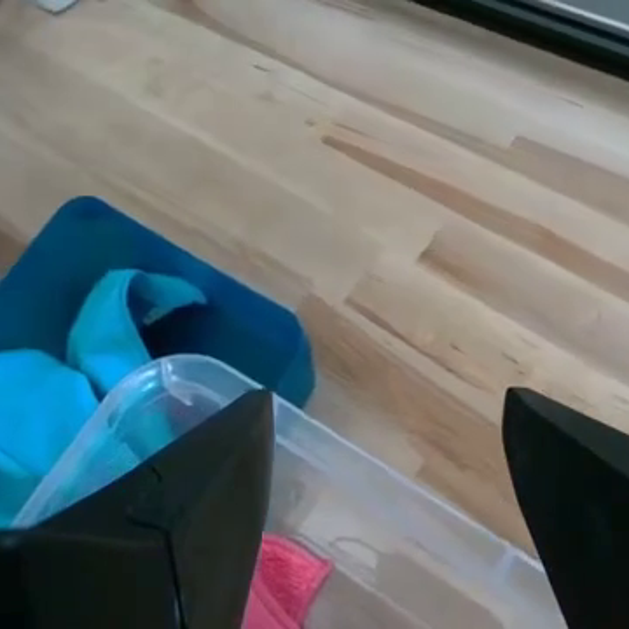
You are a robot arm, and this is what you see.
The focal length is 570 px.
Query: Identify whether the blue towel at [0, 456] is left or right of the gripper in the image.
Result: Left
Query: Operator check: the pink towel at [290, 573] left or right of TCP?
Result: Left
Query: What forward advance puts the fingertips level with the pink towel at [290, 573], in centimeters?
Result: Roughly 14.0cm
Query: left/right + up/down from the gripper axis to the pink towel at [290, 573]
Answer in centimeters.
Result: 3.8cm left, then 18.1cm down
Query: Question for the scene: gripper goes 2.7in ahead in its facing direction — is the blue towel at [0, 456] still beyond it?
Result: Yes
